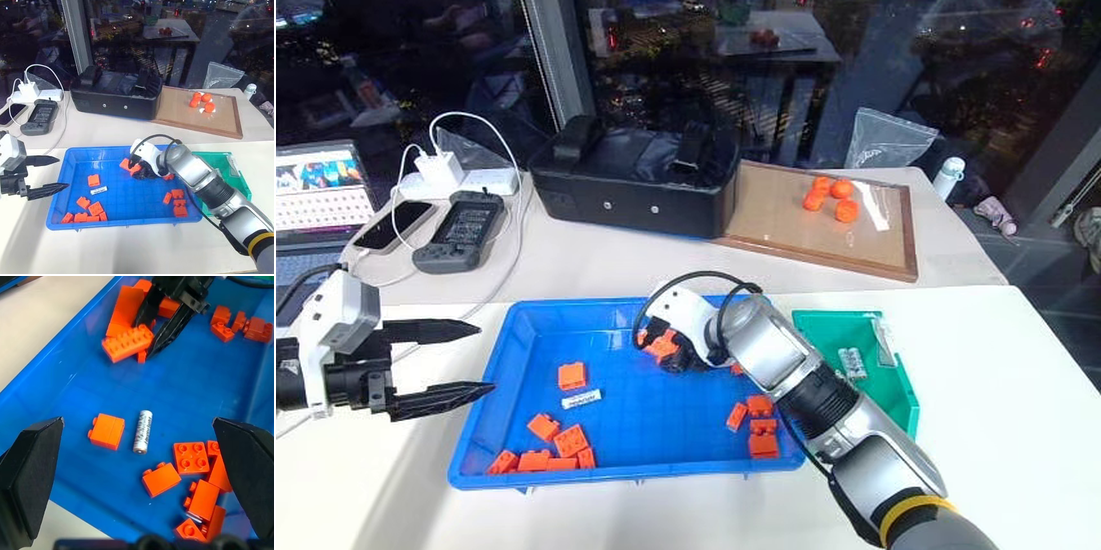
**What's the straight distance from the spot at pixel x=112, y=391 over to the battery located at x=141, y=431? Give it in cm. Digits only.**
6.7

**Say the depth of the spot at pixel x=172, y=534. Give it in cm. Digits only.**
18.9

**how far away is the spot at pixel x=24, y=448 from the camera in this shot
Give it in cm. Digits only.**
6.8

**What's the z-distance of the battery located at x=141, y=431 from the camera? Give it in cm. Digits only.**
22.4

